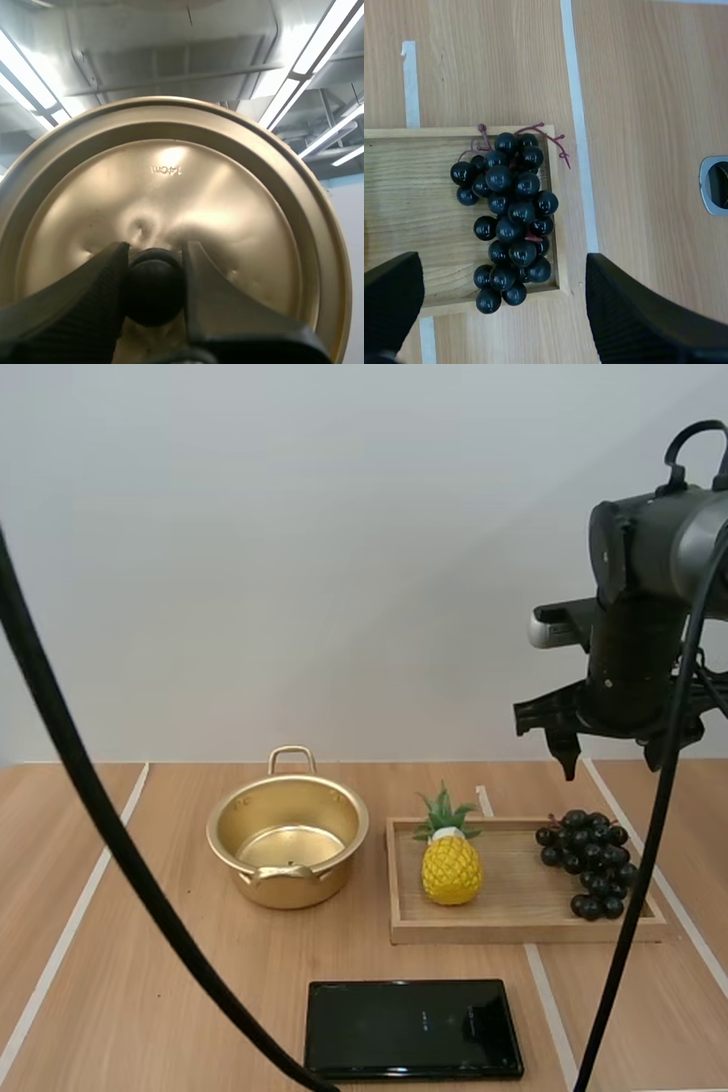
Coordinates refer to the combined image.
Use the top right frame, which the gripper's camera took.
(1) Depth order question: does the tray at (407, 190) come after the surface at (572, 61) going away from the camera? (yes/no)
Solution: No.
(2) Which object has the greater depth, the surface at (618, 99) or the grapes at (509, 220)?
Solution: The surface at (618, 99) is farther.
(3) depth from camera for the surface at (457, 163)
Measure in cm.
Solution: That's 24.8cm.
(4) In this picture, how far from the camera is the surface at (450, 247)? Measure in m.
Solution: Roughly 0.265m.
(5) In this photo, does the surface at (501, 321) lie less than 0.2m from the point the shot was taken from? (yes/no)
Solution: No.
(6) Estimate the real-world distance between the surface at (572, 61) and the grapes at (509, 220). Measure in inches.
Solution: Just about 7.6in.
